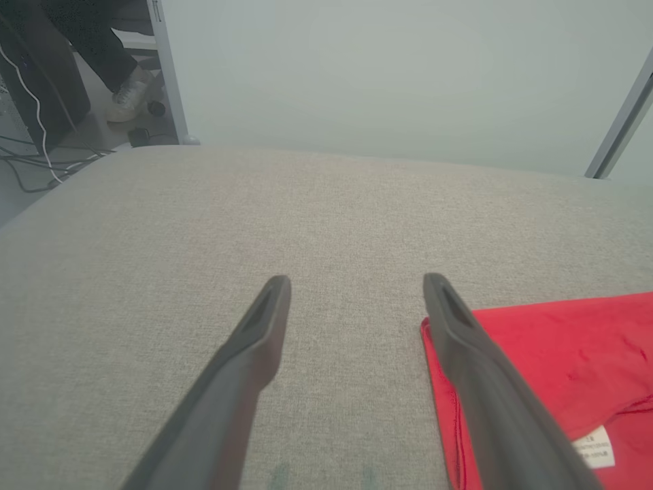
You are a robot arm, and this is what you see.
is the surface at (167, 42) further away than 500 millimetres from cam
Yes.
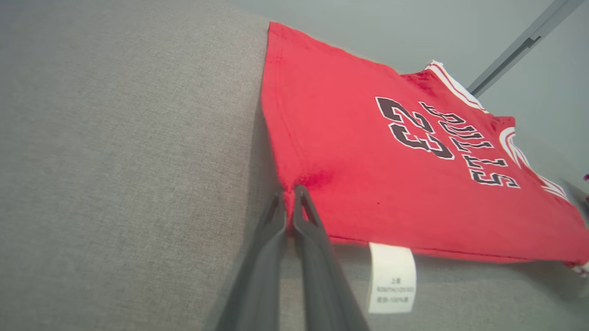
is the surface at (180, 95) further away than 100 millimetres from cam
Yes.
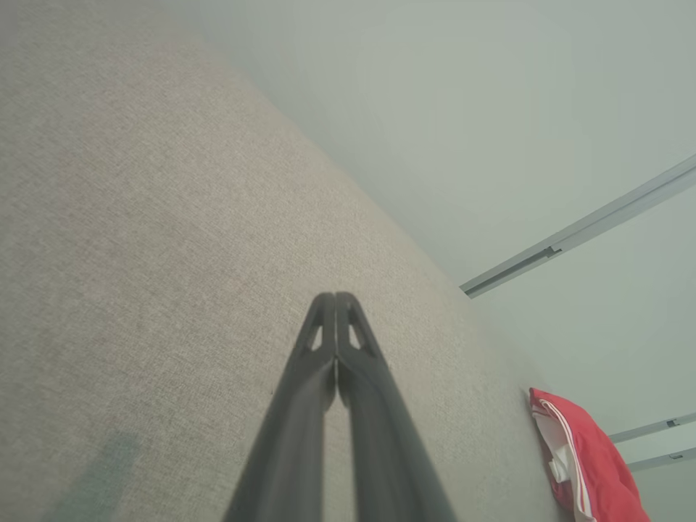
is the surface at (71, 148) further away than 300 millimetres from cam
No.
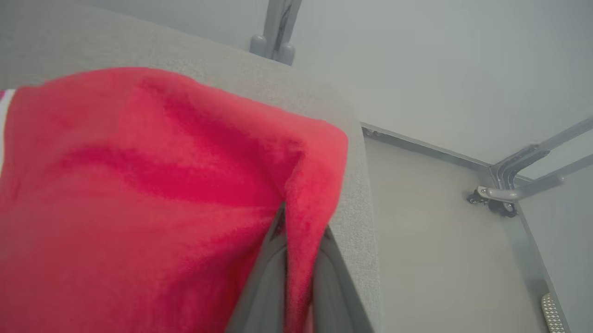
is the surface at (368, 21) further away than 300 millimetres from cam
Yes.
